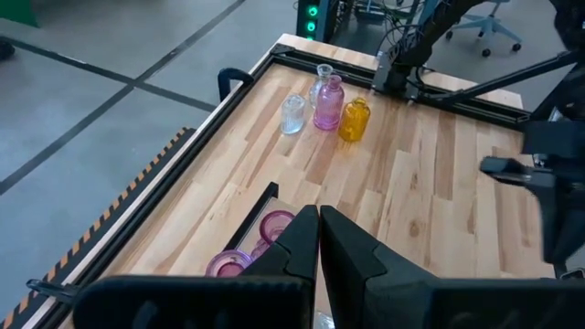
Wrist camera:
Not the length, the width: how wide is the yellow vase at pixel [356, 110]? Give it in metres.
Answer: 0.060 metres
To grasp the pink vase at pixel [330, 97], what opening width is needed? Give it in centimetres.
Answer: 6.1 centimetres
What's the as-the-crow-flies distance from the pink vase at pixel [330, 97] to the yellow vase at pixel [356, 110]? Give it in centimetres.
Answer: 6.6 centimetres
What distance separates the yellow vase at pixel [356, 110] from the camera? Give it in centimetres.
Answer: 65.6 centimetres
